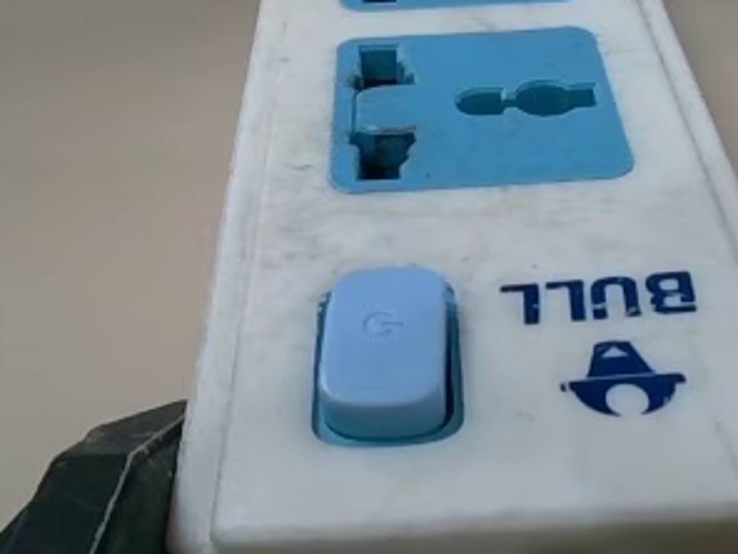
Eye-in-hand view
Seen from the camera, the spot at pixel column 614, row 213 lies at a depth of 98mm.
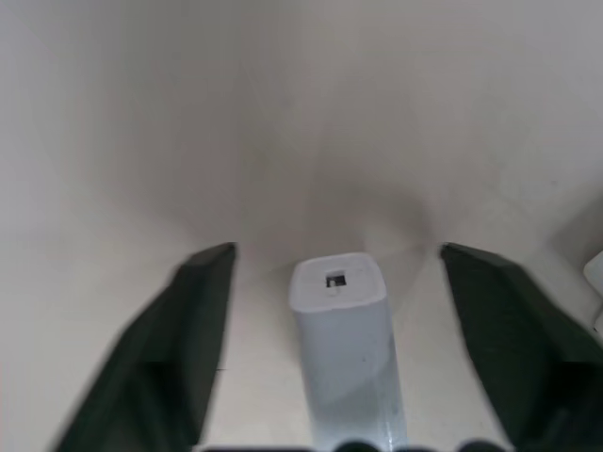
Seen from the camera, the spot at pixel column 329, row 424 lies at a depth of 86mm.
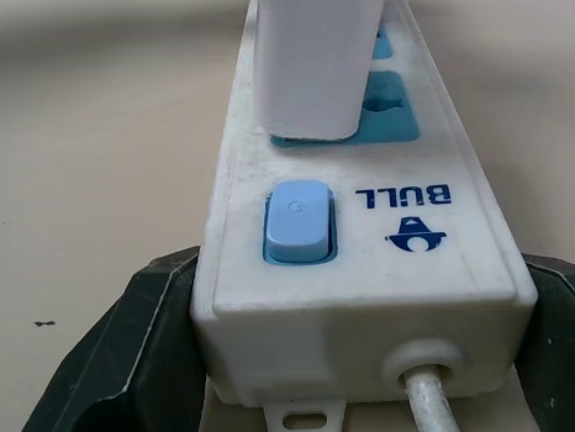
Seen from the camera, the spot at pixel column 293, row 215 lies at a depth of 83mm.
